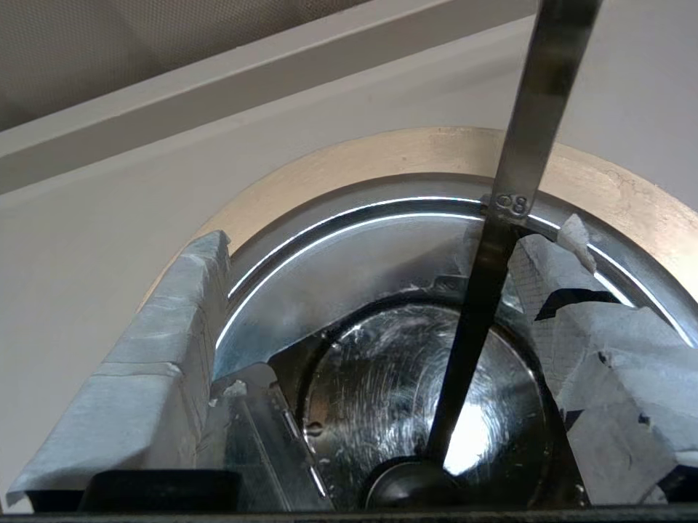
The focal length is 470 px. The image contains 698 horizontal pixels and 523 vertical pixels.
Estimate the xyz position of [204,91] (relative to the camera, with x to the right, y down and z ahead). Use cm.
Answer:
(-7.3, -8.7, 23.5)

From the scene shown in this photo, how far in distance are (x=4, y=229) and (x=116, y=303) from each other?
9.2cm

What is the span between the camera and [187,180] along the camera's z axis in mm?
254

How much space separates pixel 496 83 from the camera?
0.788 ft

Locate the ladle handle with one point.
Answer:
[504,219]

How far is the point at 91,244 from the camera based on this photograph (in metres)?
0.253

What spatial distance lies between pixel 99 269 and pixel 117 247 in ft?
0.051

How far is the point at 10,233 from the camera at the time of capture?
0.864ft

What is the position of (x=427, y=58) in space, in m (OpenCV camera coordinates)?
(0.042, -0.108, 0.250)

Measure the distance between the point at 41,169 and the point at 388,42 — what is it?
8.07 inches

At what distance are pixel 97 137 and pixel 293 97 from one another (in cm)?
10.8

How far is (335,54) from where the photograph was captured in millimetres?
237

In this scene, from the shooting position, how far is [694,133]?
8.62 inches

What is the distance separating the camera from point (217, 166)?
0.253 meters

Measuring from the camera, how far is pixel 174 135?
0.261 m
